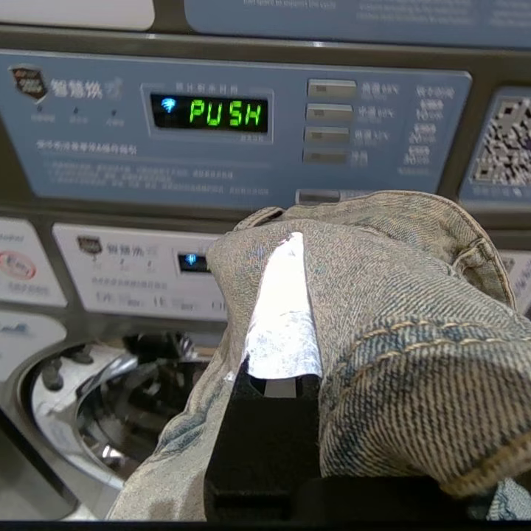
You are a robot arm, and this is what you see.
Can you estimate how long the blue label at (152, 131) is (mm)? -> About 276 mm.
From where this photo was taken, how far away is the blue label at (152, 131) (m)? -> Around 0.295 m.
